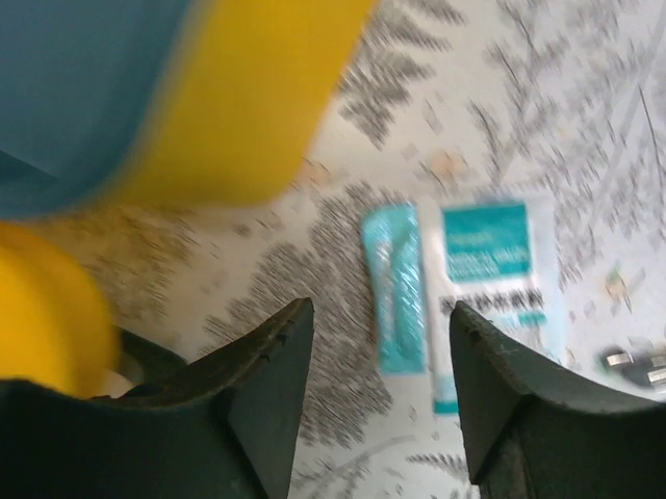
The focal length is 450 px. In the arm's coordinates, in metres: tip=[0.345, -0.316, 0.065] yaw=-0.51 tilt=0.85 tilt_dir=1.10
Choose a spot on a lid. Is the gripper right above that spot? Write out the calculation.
Lid: at (53, 64)
Going straight down, the gripper lands at: (384, 294)
Offset right in the picture ≈ -0.065 m
Offset up in the picture ≈ 0.059 m
Picture right, in the arm's axes = (cos(yaw), sin(yaw)) = (cos(-0.51), sin(-0.51)) = (0.873, -0.488)
Picture up, in the arm's axes = (-sin(yaw), cos(yaw)) = (0.488, 0.873)
Move = offset right * picture right + offset up * picture up = -0.065 * (0.873, -0.488) + 0.059 * (0.488, 0.873) = (-0.028, 0.083) m
New position = tip + move = (0.345, -0.316) + (-0.028, 0.083) = (0.317, -0.233) m
Distance to move = sqrt((-0.028)^2 + 0.083^2) = 0.088 m
Lined up (within 0.02 m)? 0.088 >= 0.02, so no
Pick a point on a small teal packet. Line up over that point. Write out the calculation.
Small teal packet: at (390, 229)
Going straight down, the gripper lands at: (384, 294)
Offset right in the picture ≈ 0.002 m
Offset up in the picture ≈ 0.029 m
Picture right, in the arm's axes = (cos(yaw), sin(yaw)) = (cos(-0.51), sin(-0.51)) = (0.873, -0.488)
Picture up, in the arm's axes = (-sin(yaw), cos(yaw)) = (0.488, 0.873)
Move = offset right * picture right + offset up * picture up = 0.002 * (0.873, -0.488) + 0.029 * (0.488, 0.873) = (0.016, 0.024) m
New position = tip + move = (0.345, -0.316) + (0.016, 0.024) = (0.361, -0.292) m
Distance to move = sqrt(0.016^2 + 0.024^2) = 0.029 m
Already lined up (within 0.02 m)? 0.029 >= 0.02, so no
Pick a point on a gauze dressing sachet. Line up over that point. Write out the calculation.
Gauze dressing sachet: at (488, 243)
Going straight down, the gripper lands at: (384, 294)
Offset right in the picture ≈ 0.045 m
Offset up in the picture ≈ 0.023 m
Picture right, in the arm's axes = (cos(yaw), sin(yaw)) = (cos(-0.51), sin(-0.51)) = (0.873, -0.488)
Picture up, in the arm's axes = (-sin(yaw), cos(yaw)) = (0.488, 0.873)
Move = offset right * picture right + offset up * picture up = 0.045 * (0.873, -0.488) + 0.023 * (0.488, 0.873) = (0.051, -0.002) m
New position = tip + move = (0.345, -0.316) + (0.051, -0.002) = (0.396, -0.318) m
Distance to move = sqrt(0.051^2 + (-0.002)^2) = 0.051 m
Already lined up (within 0.02 m)? 0.051 >= 0.02, so no
